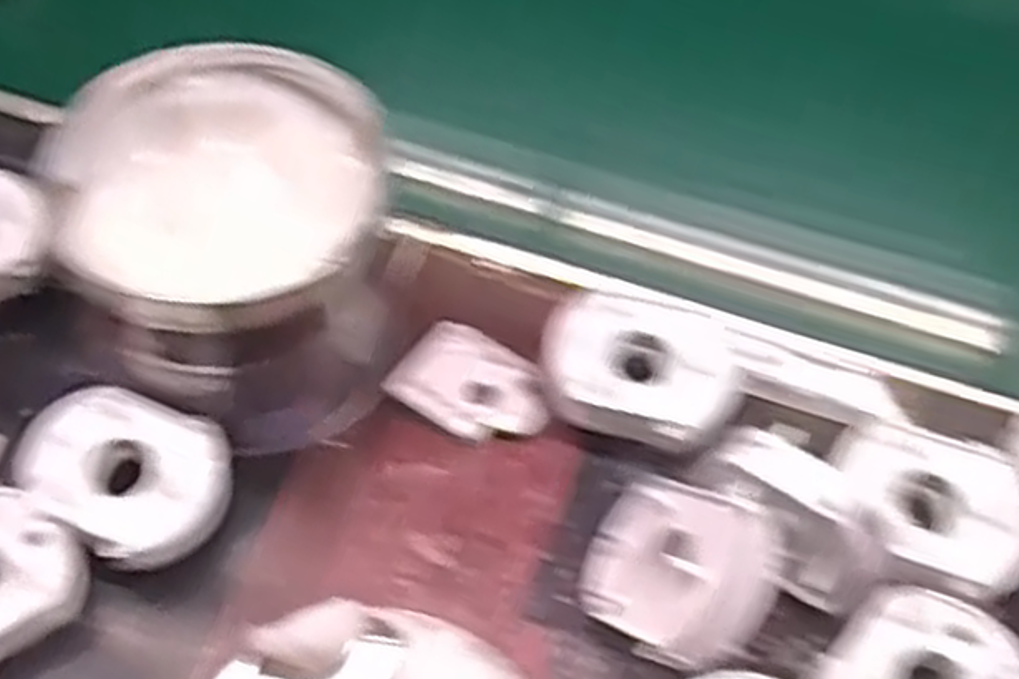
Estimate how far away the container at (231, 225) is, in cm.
49.2
